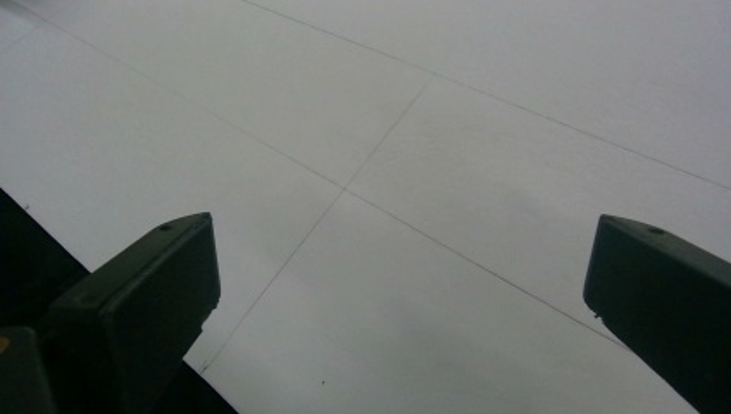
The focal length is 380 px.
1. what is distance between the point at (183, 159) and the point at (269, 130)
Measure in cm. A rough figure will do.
About 5 centimeters apart.
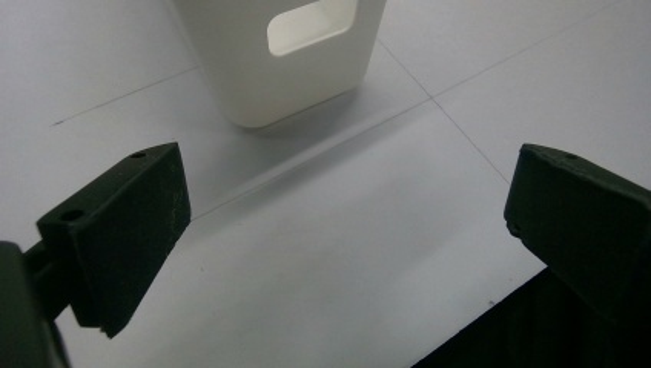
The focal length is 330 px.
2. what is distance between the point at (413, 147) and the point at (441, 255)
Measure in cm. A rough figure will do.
About 6 centimeters apart.
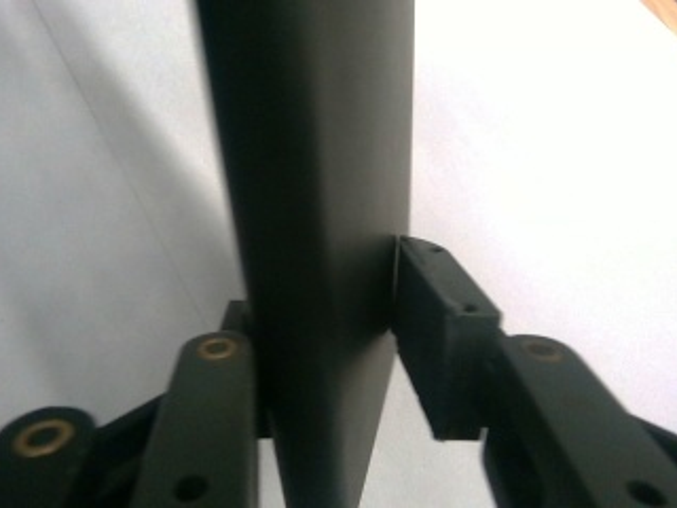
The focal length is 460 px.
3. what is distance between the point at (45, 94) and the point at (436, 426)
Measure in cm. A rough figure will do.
About 19 centimeters apart.
